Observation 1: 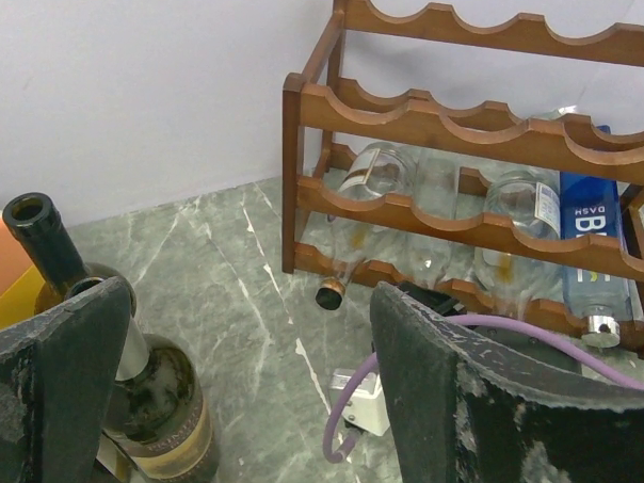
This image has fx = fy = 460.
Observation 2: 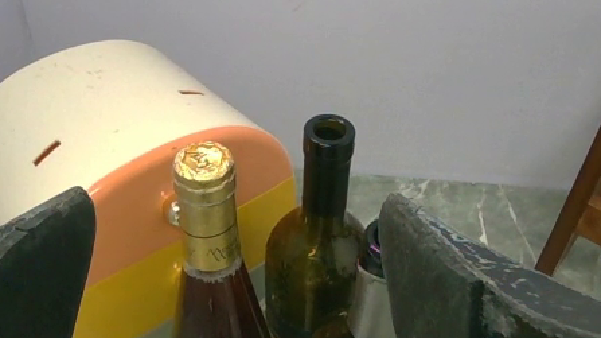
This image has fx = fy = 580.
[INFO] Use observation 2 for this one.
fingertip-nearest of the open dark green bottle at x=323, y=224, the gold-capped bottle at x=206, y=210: the gold-capped bottle
